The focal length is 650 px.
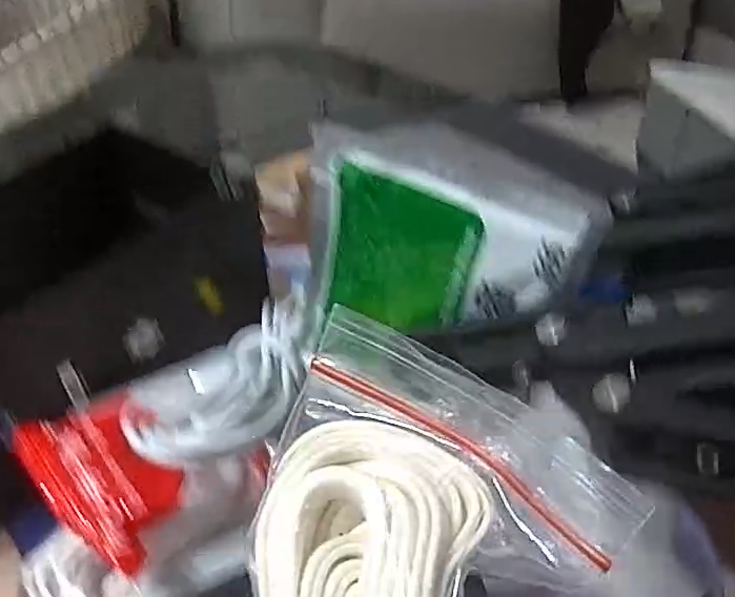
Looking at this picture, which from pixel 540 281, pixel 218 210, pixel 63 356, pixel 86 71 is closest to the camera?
pixel 540 281

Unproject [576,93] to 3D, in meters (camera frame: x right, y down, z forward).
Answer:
(0.539, -0.557, 1.582)

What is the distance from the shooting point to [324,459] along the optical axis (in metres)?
0.124

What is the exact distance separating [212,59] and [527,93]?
111.3 cm

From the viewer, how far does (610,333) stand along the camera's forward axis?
0.128 meters

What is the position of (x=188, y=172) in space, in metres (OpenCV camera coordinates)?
(-0.069, -0.051, 0.245)

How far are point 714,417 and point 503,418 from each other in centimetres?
5.0

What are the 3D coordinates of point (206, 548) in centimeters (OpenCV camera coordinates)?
(-4.4, 6.7, 16.3)

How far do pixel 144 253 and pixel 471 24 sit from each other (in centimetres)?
133.4

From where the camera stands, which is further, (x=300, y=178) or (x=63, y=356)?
(x=300, y=178)

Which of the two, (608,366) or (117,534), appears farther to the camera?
(117,534)

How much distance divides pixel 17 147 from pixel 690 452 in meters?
0.583

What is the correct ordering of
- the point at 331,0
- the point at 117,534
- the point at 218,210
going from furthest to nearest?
the point at 331,0 → the point at 218,210 → the point at 117,534

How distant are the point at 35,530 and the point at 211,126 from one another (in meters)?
0.396

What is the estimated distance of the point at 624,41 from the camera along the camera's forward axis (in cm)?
158.4

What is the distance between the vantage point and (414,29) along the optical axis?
1307 mm

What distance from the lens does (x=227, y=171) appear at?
234 mm

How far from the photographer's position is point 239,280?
0.253 m

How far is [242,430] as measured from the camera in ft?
0.554

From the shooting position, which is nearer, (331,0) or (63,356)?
(63,356)

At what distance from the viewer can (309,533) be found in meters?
0.113

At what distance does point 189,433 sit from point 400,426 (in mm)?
63

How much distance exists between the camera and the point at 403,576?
0.337ft
